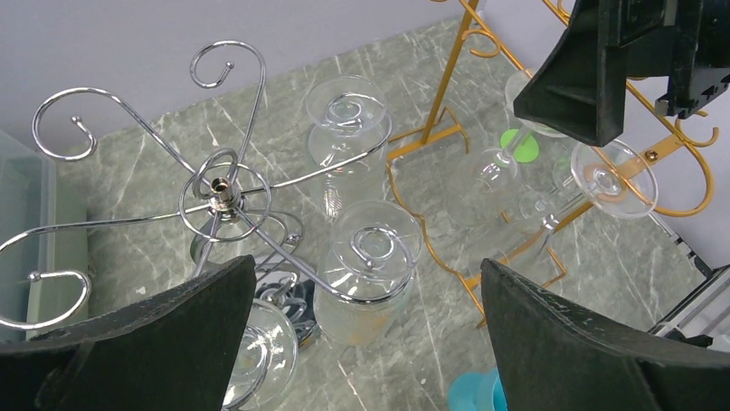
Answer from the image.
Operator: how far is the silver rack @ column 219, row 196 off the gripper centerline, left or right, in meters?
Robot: 0.094 meters to the left
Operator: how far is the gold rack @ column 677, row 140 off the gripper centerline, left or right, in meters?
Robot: 0.246 meters to the right
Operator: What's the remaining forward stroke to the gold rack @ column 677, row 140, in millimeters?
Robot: 171 millimeters
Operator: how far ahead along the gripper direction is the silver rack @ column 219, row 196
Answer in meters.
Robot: 0.079 meters
